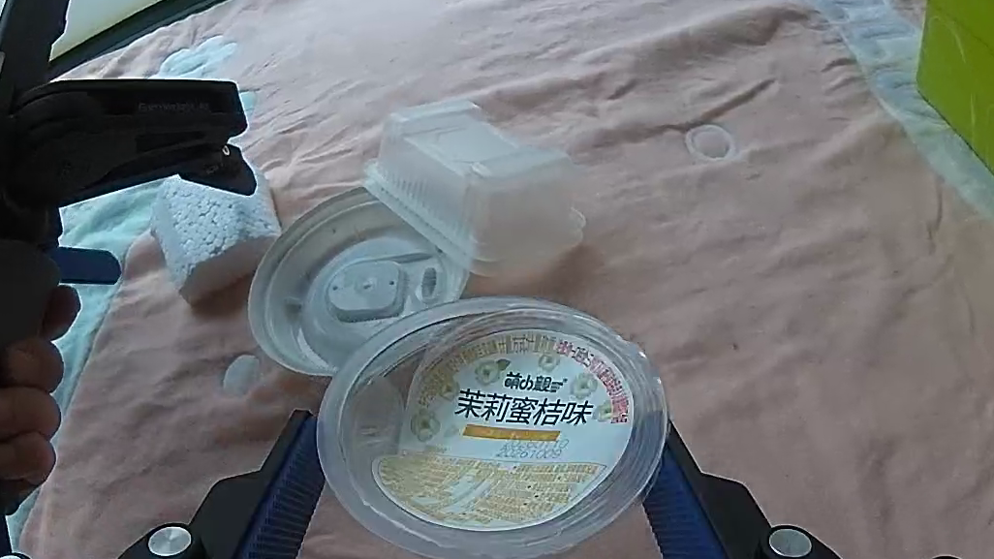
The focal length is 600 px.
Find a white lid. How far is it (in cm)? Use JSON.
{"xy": [487, 198], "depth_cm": 21.2}
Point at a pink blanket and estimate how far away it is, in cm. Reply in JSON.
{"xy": [875, 350], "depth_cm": 18.1}
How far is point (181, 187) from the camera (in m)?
0.269
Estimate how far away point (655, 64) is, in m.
0.305
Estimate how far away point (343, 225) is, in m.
0.268
